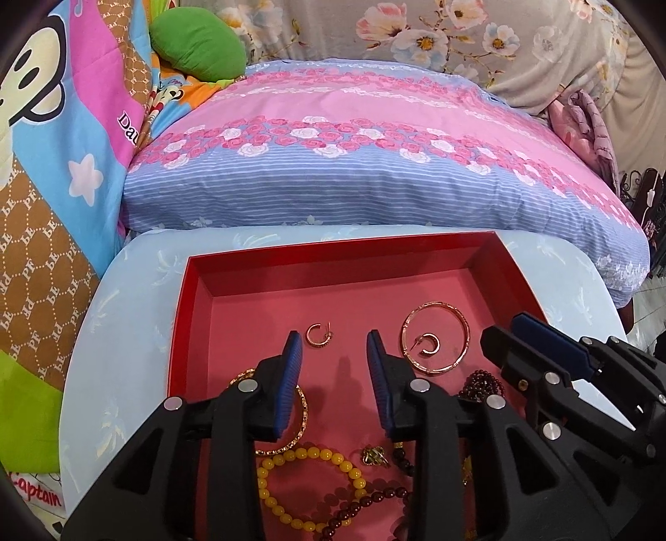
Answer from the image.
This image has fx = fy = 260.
1. Quick one: depth of pixel (338, 443) in cm? Format: JSON
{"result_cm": 13.2}
2. Is pixel (320, 286) in front of pixel (326, 396), as seen from the camera? Format: JSON
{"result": false}
3. Need depth of pixel (376, 376) from the camera. Use cm. Format: JSON
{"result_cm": 9.2}
4. Pixel (320, 286) and pixel (326, 396): distance in cm? Format: JSON
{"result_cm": 8.5}
5. Compute the depth of pixel (386, 294) in camera coordinates. Use cm. Format: JSON
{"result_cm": 20.0}
